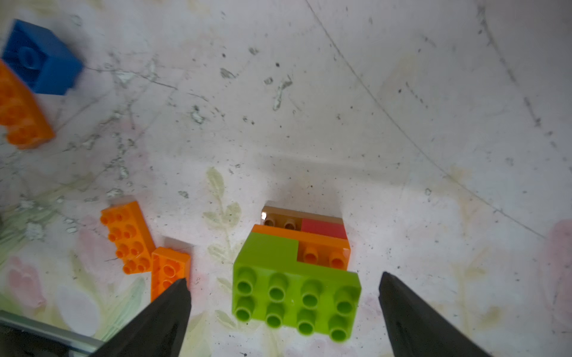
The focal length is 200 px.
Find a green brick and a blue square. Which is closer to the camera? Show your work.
Green brick: at (304, 296), depth: about 9.7 cm
Blue square: at (52, 79), depth: about 14.4 cm
Depths: 9.7 < 14.4
Closer to the camera: green brick
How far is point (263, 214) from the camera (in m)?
0.157
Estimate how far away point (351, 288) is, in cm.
9.3
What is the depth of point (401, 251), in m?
0.158
